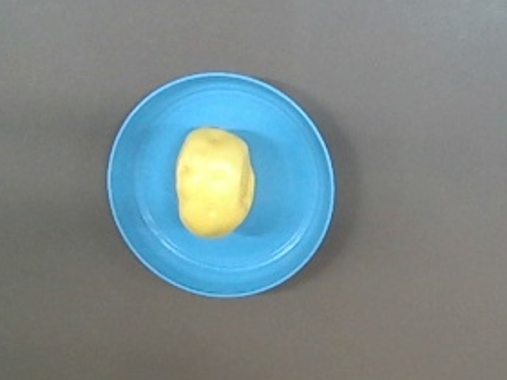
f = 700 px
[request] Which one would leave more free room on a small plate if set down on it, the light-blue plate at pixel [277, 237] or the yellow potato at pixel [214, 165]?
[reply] the yellow potato
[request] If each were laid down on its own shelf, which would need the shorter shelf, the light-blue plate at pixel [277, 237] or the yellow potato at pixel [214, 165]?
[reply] the yellow potato
